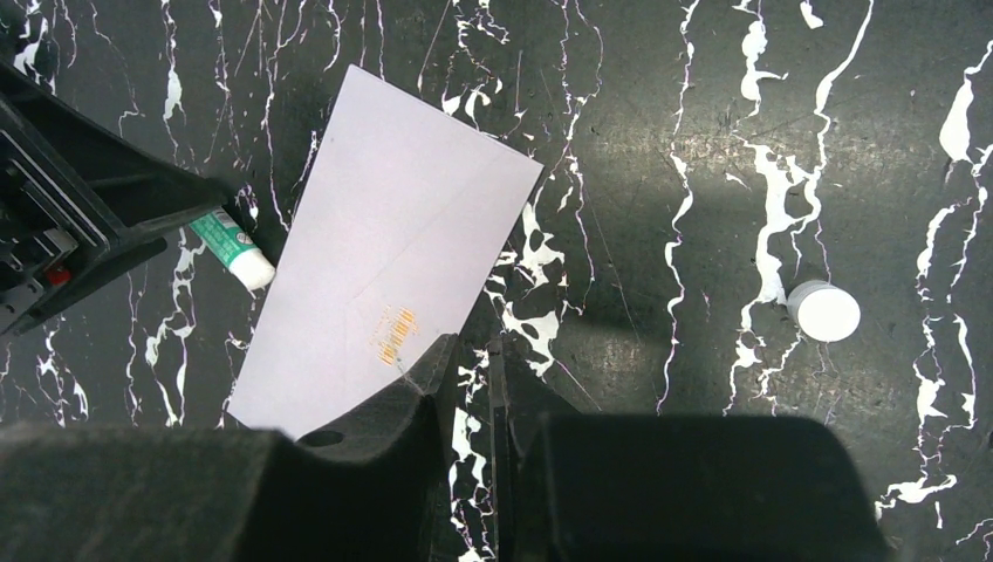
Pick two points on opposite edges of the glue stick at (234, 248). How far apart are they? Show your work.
True span ~ 2.0 cm
Endpoints: (221, 261), (248, 236)
Span in the image = sqrt((248 - 221)**2 + (261 - 236)**2) = 37 px
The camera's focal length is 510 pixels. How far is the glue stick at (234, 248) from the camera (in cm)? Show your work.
Depth = focal length * true span / span in the image = 510 * 2.0 / 37 = 27.6 cm
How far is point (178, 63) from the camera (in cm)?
28.5
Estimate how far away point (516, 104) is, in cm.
22.7
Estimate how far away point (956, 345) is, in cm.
18.8
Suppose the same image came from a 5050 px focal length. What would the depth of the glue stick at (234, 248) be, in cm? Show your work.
Depth = focal length * true span / span in the image = 5050 * 2.0 / 37 = 273.0 cm
